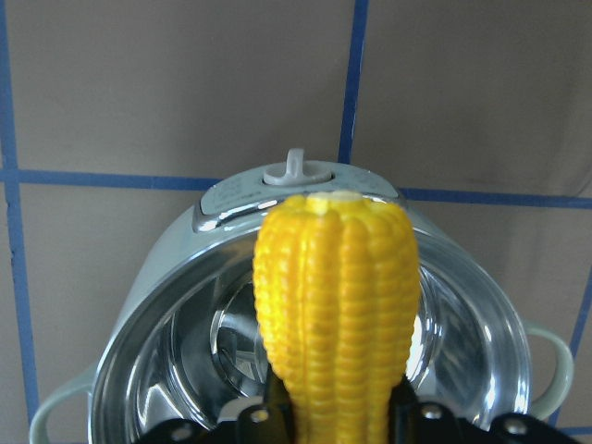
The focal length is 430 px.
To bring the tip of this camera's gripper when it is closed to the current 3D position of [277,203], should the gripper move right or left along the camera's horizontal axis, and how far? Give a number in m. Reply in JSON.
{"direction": "left", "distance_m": 0.024}

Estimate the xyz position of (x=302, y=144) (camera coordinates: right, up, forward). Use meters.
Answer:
(0.002, 0.058, 0.326)

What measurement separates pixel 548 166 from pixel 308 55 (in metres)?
0.219

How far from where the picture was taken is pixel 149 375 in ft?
0.780

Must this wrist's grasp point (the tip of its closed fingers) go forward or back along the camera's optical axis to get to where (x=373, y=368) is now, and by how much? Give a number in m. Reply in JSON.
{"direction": "back", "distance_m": 0.037}

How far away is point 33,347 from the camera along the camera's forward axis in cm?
34.3

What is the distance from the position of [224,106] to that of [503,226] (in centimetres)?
25.1

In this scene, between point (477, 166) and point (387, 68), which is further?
point (477, 166)

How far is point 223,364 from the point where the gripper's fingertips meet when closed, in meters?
0.166

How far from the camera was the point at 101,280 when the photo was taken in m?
0.335

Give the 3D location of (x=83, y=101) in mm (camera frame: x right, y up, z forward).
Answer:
(-152, 84, 299)

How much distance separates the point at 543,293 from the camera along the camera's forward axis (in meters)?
0.388

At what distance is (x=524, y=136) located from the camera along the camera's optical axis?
34.6 cm

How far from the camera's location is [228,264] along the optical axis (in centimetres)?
20.9

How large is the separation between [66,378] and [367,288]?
33.9 centimetres

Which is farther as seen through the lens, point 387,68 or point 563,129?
point 563,129

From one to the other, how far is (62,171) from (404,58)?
0.867 ft

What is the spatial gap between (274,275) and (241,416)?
0.125ft

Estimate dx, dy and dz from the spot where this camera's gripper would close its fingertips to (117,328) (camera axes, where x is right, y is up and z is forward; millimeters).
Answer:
(-99, 7, 43)

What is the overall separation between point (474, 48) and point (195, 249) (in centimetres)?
25.9

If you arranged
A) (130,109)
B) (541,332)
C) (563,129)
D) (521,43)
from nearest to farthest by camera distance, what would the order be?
(541,332)
(130,109)
(521,43)
(563,129)

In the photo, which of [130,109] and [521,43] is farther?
[521,43]

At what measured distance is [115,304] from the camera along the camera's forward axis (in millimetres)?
342

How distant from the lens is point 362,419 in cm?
12.7

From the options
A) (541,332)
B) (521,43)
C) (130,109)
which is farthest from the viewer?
(521,43)

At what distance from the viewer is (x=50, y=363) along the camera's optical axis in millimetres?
349

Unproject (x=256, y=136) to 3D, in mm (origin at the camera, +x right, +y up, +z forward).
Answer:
(-32, 64, 320)
